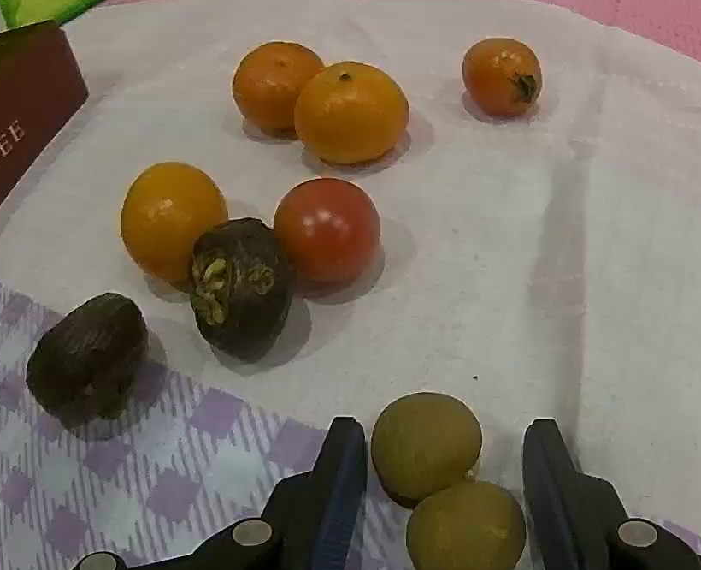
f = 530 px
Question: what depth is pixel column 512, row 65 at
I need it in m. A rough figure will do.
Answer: The camera is 0.18 metres from pixel column 512, row 65.

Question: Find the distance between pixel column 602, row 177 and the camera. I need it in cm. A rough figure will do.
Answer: 16 centimetres, roughly.

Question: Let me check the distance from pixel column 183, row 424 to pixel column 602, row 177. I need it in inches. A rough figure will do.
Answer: roughly 6 inches

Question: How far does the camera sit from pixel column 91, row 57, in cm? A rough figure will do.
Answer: I'd say 30 centimetres.

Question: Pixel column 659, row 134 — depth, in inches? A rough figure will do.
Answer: I'd estimate 7 inches.

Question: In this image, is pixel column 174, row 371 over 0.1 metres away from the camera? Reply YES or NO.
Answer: YES

